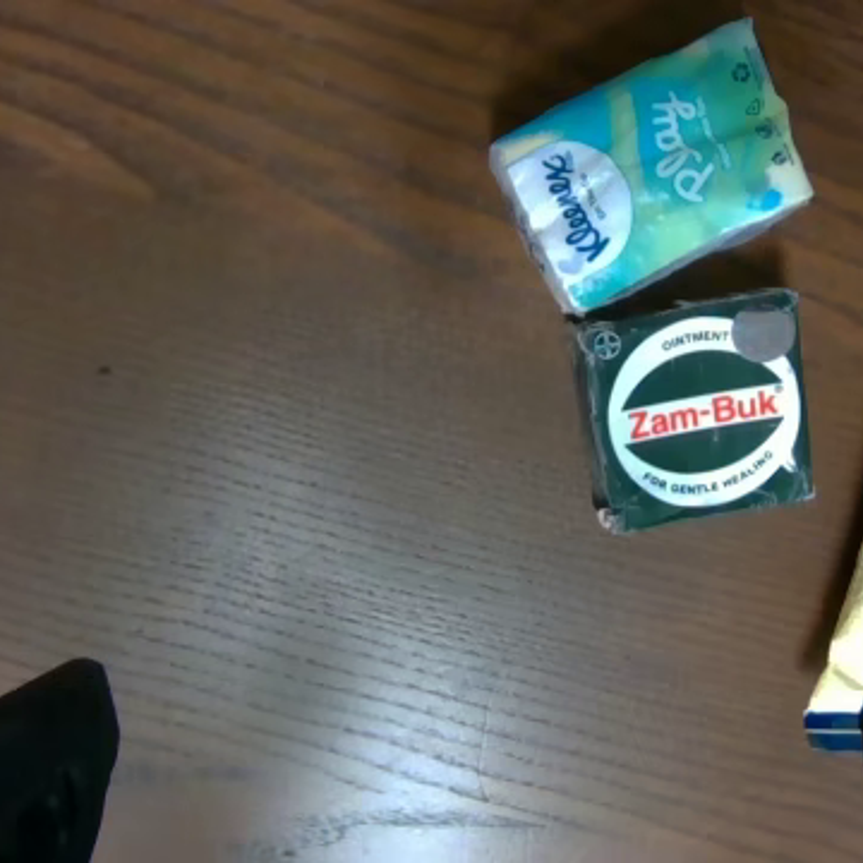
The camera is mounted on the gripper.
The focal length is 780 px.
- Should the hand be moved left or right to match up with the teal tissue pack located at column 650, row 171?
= right
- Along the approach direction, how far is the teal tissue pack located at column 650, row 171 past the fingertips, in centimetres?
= 14.2
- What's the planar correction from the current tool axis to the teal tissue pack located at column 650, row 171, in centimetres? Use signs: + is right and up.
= 4.4, 4.4
